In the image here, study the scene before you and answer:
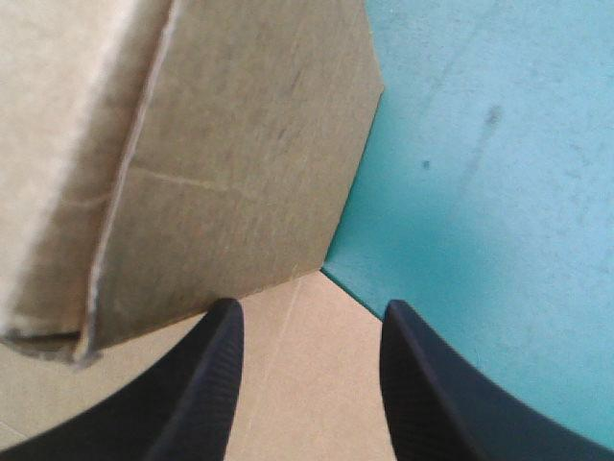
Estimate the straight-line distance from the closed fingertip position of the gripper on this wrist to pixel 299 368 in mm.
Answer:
146

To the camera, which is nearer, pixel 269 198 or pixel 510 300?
pixel 269 198

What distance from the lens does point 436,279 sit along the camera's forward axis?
0.239 metres

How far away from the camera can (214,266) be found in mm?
105

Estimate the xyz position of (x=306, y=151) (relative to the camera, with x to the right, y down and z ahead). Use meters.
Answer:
(0.000, -0.017, 0.140)

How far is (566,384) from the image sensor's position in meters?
0.226

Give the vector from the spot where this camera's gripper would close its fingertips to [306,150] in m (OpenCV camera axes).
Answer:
(-0.001, -0.049, 0.017)

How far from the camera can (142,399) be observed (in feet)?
0.244

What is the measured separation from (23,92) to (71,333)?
3.5 centimetres

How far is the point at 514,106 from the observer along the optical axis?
0.227 metres

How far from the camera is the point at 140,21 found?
0.210 ft

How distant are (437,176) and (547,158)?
0.163 ft

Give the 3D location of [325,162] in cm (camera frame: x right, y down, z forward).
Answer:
(0.7, -1.6, 16.8)

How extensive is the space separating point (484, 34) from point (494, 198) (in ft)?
0.259

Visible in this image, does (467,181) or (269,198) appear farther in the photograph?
(467,181)

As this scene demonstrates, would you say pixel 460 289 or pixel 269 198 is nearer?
pixel 269 198

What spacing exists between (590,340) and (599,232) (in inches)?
1.98

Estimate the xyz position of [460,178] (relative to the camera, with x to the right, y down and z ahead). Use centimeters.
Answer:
(7.6, -1.5, 23.4)

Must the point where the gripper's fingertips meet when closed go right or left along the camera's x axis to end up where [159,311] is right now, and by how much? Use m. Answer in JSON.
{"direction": "left", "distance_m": 0.029}

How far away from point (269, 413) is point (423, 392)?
0.200 m

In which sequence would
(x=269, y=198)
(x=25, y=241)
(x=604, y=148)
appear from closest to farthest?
(x=25, y=241), (x=269, y=198), (x=604, y=148)

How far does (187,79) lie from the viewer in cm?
7.2

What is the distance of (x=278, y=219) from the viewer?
137mm

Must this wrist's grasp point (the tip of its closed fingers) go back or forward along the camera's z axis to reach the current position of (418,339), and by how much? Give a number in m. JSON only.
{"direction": "back", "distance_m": 0.026}

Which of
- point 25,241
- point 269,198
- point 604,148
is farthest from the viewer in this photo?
point 604,148

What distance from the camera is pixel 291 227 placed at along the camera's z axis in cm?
15.4
